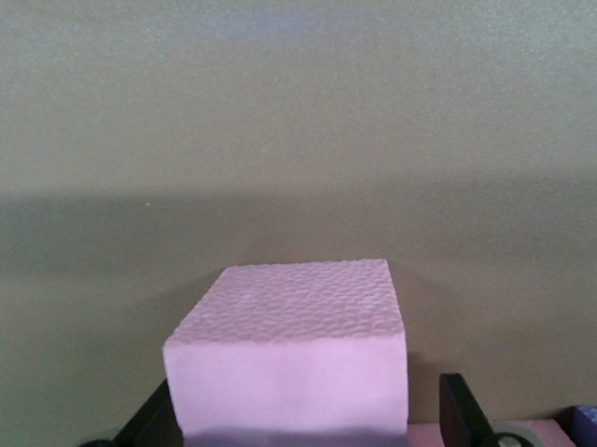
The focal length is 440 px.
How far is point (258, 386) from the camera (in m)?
0.107
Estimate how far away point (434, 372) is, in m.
0.174
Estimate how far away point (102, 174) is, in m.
0.159
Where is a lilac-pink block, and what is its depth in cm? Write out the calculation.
Location: (286, 362)
Endpoints: (169, 381), (407, 375)
Apparent size = sqrt((407 - 169)**2 + (381 - 375)**2) = 238 px
Actual size ~ 5.9 cm
Distance = focal length * actual size / apparent size = 440 * 5.9 / 238 = 10.9 cm
